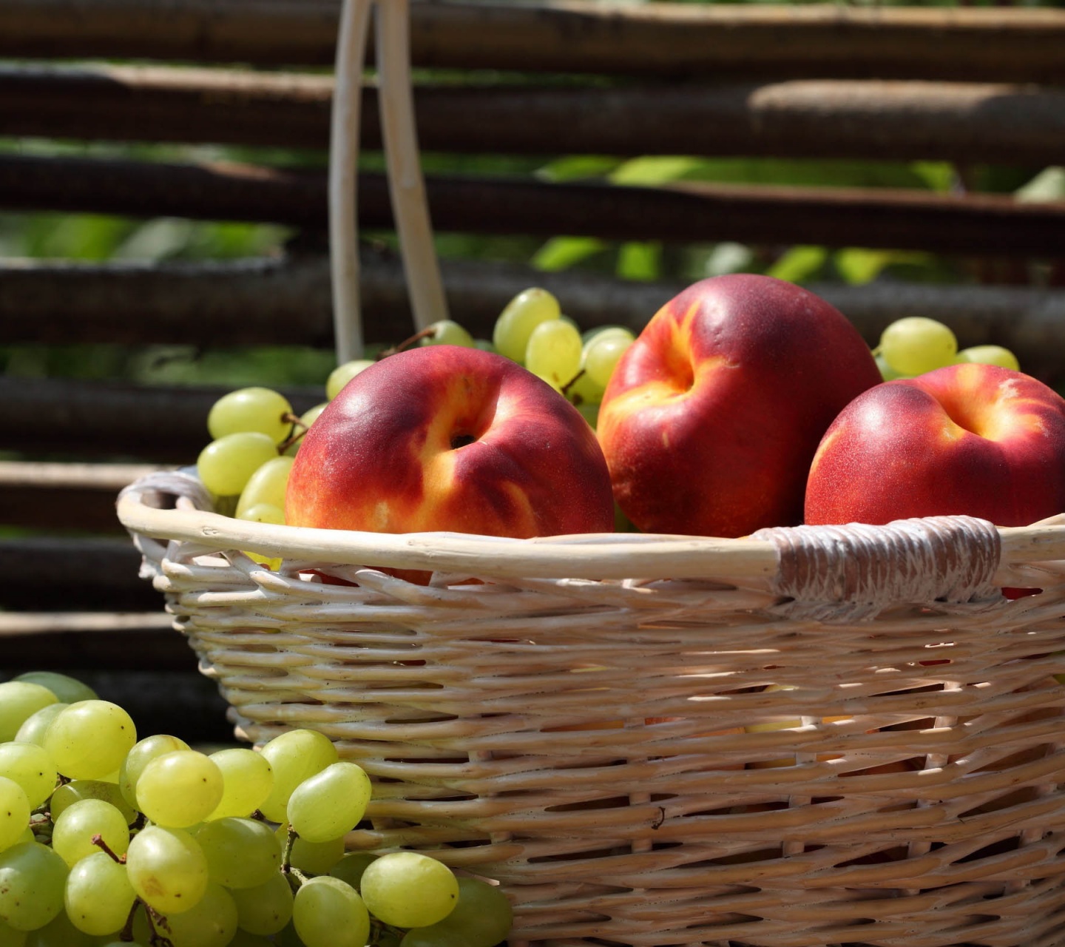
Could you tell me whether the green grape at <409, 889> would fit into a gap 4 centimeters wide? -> Yes.
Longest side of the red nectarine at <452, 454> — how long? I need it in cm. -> 6.5 centimeters.
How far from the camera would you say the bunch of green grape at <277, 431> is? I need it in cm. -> 46.1 centimeters.
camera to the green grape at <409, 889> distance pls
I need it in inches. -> 12.9 inches.
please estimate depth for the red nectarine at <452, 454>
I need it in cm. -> 36.6 centimeters.
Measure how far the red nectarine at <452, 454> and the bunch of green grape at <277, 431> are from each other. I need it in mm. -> 109 millimeters.
